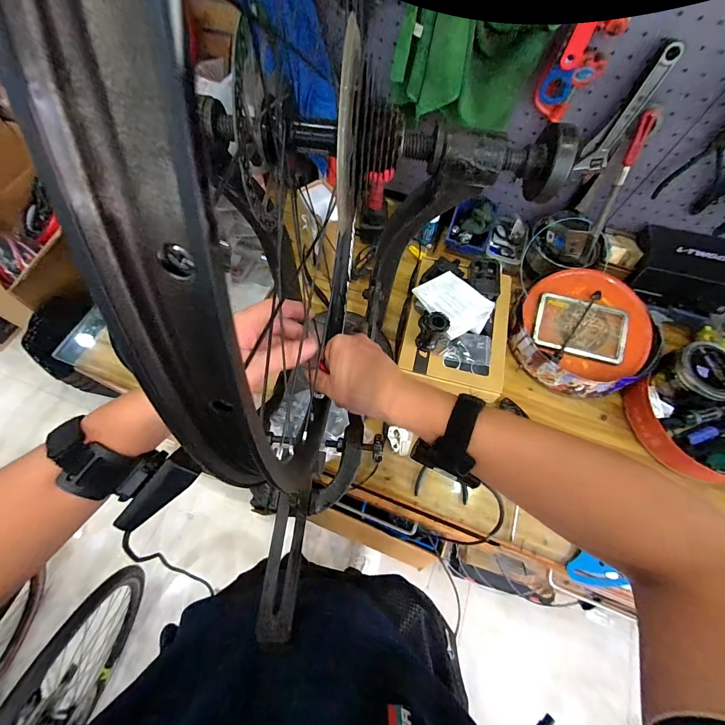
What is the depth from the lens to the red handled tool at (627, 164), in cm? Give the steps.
Opposite edges: (656, 108), (589, 243)
Real span across the view ≈ 30.8 cm
Span in the image = sqrt((656 - 589)^2 + (243 - 108)^2) = 151 px
Focal length ≈ 330 px
Distance from the camera = focal length * real span / span in the image = 330 * 30.8 / 151 = 67.3 cm
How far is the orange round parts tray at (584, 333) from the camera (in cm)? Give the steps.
Opposite edges: (508, 339), (661, 339)
Real span across the view ≈ 33.6 cm
Span in the image = 661 - 508 = 153 px
Distance from the camera = focal length * real span / span in the image = 330 * 33.6 / 153 = 72.5 cm
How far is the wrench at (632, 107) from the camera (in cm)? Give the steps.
Opposite edges: (675, 40), (583, 173)
Real span across the view ≈ 29.2 cm
Span in the image = sqrt((675 - 583)^2 + (173 - 40)^2) = 162 px
Distance from the camera = focal length * real span / span in the image = 330 * 29.2 / 162 = 59.5 cm
